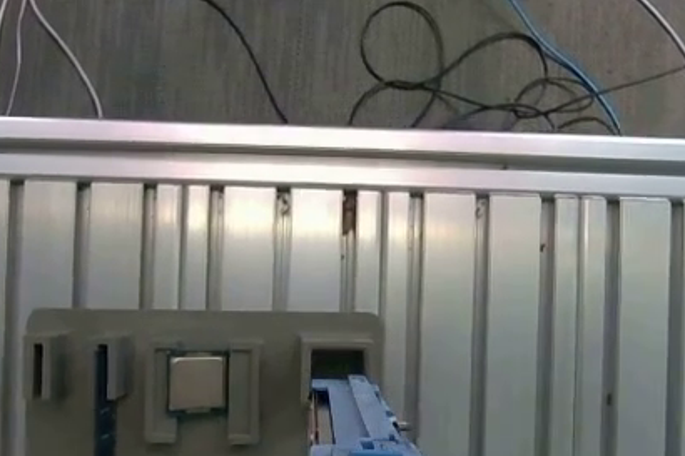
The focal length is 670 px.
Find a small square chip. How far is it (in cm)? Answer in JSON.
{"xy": [196, 380], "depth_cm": 37.6}
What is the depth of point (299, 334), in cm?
38.6
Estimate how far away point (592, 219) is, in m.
0.401
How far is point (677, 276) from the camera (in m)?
0.403
